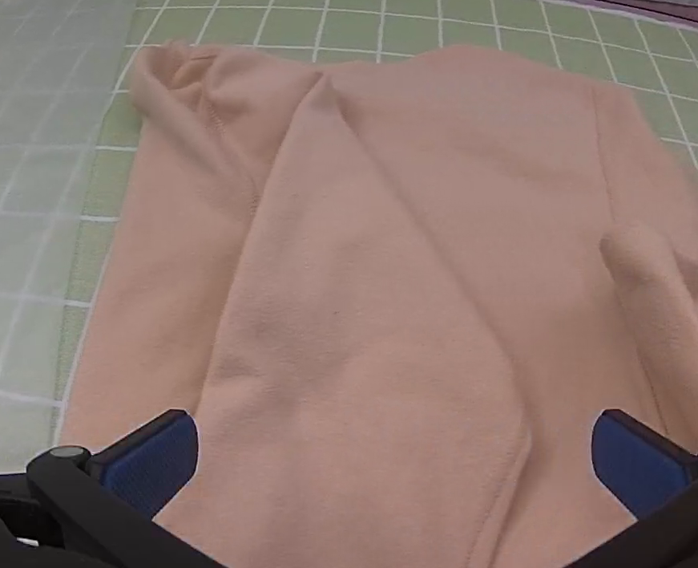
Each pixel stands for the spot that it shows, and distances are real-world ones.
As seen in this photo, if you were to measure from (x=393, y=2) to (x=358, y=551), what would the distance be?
340 millimetres

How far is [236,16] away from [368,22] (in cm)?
8.7

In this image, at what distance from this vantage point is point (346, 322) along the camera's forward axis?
0.697 feet

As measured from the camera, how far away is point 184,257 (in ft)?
0.815

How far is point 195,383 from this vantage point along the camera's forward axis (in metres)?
0.213

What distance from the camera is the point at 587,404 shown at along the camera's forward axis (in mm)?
217

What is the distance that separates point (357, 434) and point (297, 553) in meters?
0.044

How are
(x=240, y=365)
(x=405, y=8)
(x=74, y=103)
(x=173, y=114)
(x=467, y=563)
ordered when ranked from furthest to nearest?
(x=405, y=8)
(x=74, y=103)
(x=173, y=114)
(x=240, y=365)
(x=467, y=563)

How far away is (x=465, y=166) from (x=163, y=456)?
0.220 m

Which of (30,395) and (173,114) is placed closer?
(30,395)

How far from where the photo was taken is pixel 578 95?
0.320 metres

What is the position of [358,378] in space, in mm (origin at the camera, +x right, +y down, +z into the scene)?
(3, 32, 202)

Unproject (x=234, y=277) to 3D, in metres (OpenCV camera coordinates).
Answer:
(-0.042, -0.002, 0.214)

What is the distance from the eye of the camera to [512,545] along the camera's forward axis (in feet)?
0.603

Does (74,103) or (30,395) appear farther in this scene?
(74,103)

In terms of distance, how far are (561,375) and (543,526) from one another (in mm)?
63

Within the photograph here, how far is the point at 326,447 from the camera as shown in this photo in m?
0.189

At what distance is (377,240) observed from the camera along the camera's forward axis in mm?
231

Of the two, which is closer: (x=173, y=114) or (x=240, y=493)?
(x=240, y=493)

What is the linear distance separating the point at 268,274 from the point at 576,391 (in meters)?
0.127

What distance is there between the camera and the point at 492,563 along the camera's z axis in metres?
0.178

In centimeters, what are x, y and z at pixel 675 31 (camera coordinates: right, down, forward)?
(24.8, -19.5, 37.9)

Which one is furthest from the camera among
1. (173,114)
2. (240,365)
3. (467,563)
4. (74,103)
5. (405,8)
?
(405,8)
